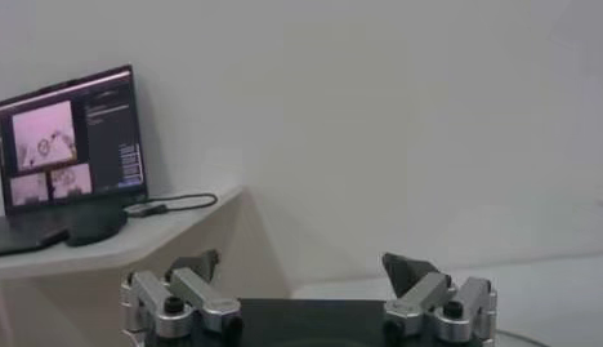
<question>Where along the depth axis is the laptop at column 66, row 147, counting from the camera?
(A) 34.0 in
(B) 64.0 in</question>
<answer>A</answer>
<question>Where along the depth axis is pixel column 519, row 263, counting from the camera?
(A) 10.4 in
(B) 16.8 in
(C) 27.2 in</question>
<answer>C</answer>
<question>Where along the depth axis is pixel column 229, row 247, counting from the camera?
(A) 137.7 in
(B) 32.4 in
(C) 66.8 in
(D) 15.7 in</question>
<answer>B</answer>
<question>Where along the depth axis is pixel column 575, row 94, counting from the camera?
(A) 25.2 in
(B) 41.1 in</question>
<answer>A</answer>
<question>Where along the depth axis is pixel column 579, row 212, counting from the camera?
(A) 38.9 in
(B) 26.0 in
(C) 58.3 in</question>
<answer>B</answer>
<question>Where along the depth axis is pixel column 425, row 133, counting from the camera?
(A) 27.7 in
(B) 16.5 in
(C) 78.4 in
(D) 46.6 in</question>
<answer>A</answer>
